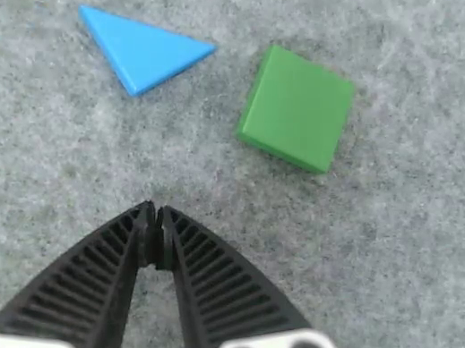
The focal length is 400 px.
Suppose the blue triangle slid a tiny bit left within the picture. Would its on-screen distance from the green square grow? Yes
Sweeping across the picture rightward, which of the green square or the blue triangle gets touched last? The green square
